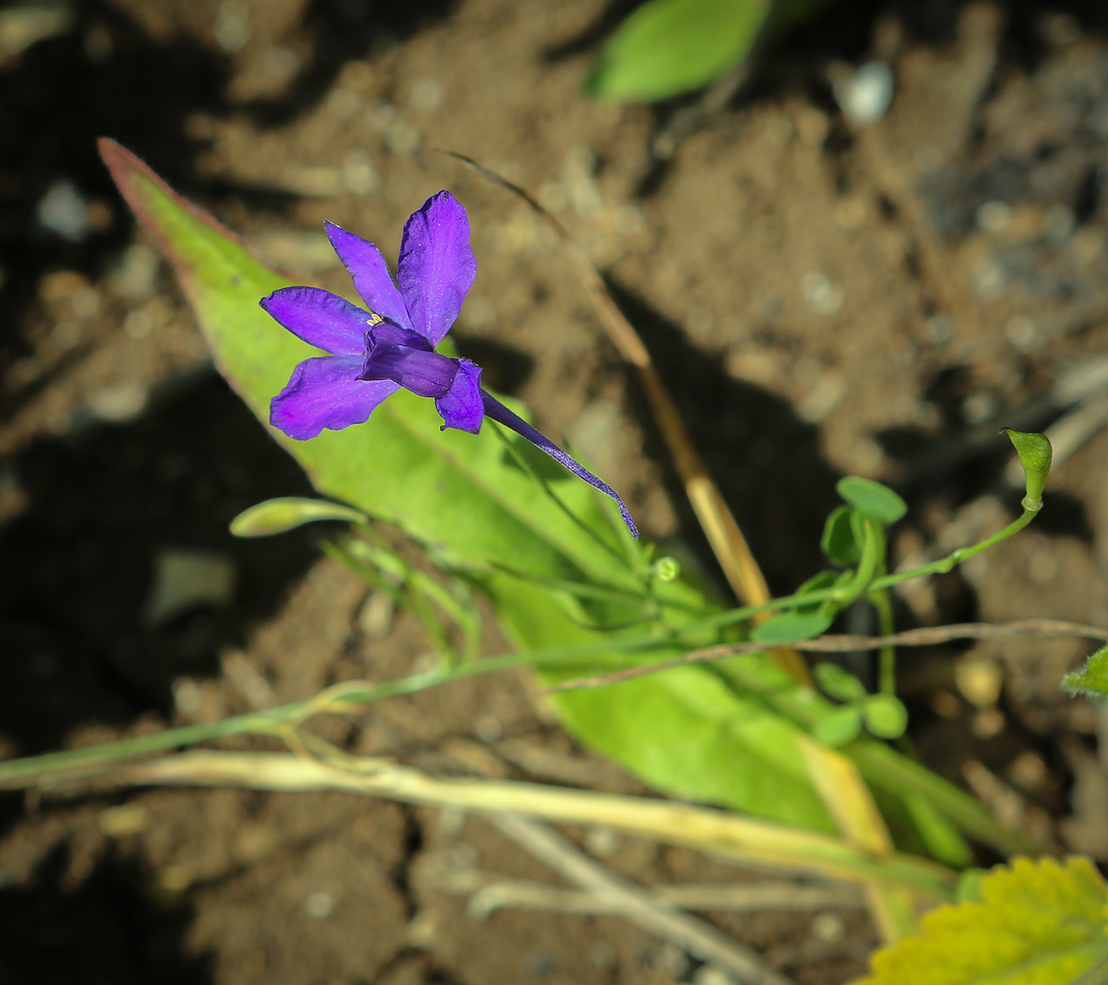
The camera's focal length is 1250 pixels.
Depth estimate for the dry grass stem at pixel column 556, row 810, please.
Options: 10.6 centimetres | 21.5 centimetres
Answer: 10.6 centimetres
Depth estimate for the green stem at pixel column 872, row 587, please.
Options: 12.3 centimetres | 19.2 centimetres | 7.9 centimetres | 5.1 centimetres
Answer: 7.9 centimetres
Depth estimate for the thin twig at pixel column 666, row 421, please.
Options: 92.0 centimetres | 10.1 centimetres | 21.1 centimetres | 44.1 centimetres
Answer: 10.1 centimetres
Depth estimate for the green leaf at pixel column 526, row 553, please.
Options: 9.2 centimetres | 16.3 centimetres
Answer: 9.2 centimetres
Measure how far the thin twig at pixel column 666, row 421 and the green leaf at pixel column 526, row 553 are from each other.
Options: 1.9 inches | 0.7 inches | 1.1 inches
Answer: 0.7 inches
